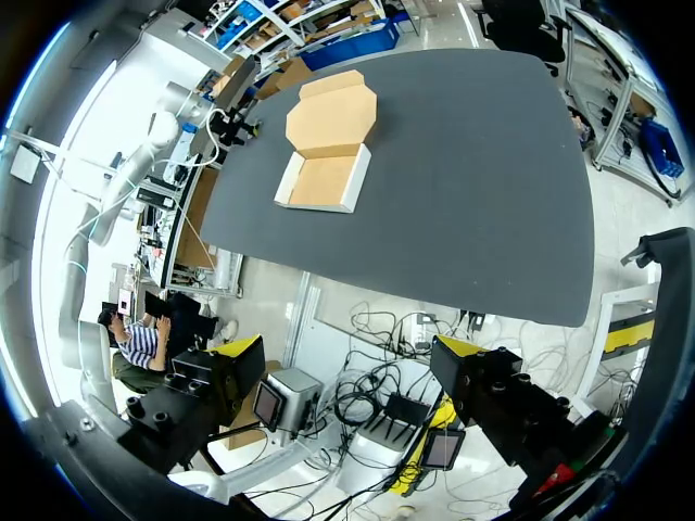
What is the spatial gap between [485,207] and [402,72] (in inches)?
18.04

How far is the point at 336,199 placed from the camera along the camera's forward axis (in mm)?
466

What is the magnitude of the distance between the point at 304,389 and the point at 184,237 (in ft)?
4.419

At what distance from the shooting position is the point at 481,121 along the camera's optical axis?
0.334 metres

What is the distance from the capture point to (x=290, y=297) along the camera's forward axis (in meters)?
1.451

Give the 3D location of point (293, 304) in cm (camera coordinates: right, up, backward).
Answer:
(-36.1, -28.0, -142.6)

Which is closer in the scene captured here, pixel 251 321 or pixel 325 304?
pixel 325 304

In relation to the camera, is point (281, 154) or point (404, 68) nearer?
point (404, 68)

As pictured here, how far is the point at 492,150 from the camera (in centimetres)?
31.8

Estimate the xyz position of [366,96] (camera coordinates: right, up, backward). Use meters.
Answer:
(0.033, 0.332, -0.373)

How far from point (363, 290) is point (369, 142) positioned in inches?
33.69

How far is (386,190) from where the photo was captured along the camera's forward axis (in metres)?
0.411

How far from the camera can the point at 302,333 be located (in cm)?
127.0

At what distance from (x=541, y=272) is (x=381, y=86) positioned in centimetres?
57.0

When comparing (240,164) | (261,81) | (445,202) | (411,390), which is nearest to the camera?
(445,202)

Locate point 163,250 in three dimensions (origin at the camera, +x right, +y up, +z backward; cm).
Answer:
(-127.9, 7.4, -118.5)

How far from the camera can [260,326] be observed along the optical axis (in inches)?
61.65

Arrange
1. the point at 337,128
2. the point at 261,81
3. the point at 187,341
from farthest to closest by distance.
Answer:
the point at 261,81 > the point at 187,341 > the point at 337,128

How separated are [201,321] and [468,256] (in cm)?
195.7

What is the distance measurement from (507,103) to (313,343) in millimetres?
1323

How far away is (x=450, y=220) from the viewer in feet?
1.123

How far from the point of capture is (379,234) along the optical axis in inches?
15.77

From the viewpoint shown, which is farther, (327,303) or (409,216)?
(327,303)
